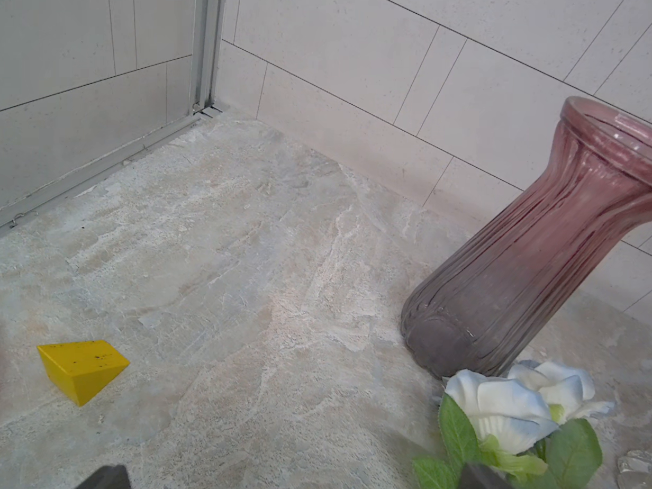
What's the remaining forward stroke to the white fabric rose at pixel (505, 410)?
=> About 12.6 cm
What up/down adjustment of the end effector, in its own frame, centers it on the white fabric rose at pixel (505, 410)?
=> Down by 11.3 cm
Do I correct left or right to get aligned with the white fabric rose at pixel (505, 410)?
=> Right
